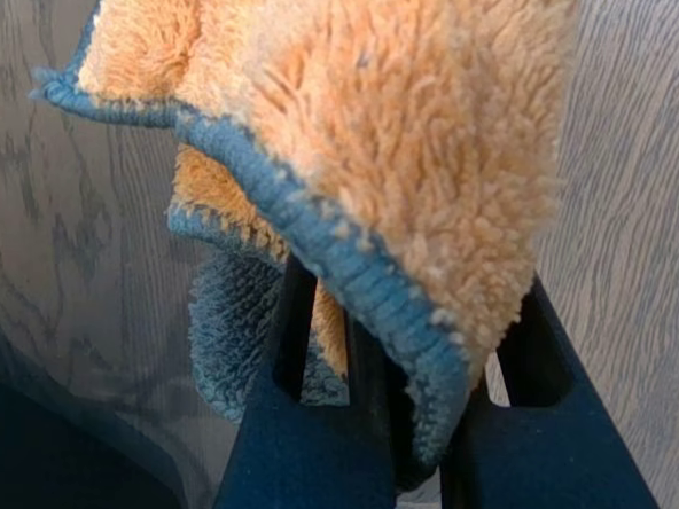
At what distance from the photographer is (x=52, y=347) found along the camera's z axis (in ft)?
1.73

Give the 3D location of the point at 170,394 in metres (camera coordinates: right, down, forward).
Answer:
(-0.121, 0.098, 0.534)

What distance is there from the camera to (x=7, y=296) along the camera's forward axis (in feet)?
1.67

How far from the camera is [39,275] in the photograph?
49.9 centimetres

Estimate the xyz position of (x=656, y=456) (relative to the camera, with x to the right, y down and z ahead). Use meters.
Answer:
(0.227, 0.144, 0.541)

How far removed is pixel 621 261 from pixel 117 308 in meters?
0.33

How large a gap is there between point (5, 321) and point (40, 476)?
0.366ft

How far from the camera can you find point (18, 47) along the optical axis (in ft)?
1.39

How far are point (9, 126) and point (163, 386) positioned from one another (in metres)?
0.21

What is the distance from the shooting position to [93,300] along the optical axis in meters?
0.51

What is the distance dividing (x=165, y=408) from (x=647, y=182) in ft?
1.18

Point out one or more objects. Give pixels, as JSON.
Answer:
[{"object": "orange cloth", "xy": [380, 16]}]

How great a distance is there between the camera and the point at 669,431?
1.740ft

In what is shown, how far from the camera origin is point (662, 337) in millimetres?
493

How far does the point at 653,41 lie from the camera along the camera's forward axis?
0.40m
